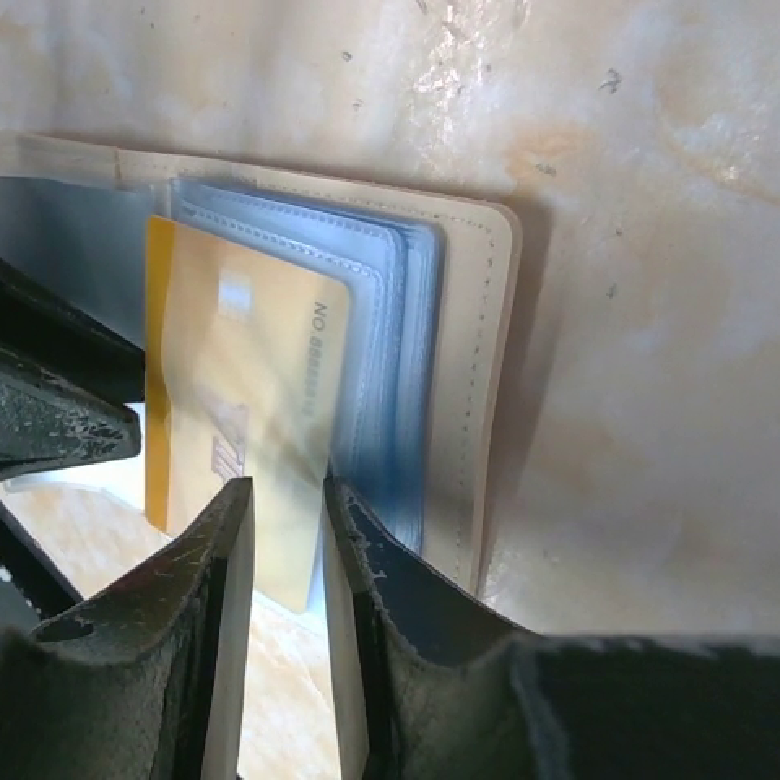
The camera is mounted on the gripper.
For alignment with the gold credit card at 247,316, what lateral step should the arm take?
0.008 m to the left

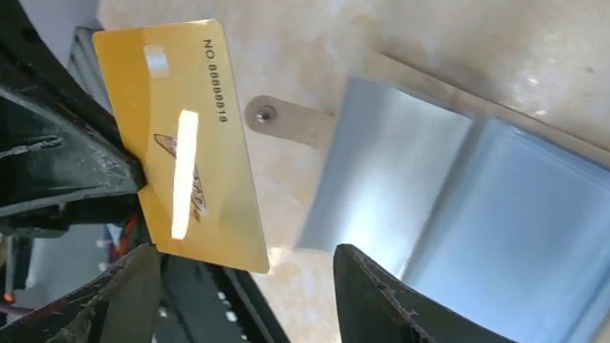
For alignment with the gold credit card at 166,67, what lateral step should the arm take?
0.025 m to the left

